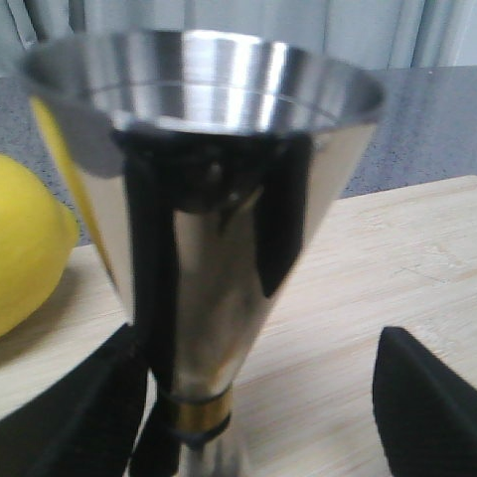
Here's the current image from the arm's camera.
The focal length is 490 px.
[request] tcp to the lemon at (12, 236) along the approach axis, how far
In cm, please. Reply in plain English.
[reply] Measured along the approach axis, the fingertips are short of the lemon at (12, 236) by 4 centimetres.
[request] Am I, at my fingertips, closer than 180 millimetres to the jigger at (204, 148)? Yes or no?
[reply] yes
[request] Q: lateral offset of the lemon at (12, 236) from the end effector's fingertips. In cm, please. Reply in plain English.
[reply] The left/right gap between the gripper fingers and the lemon at (12, 236) measures 7 centimetres to the left.
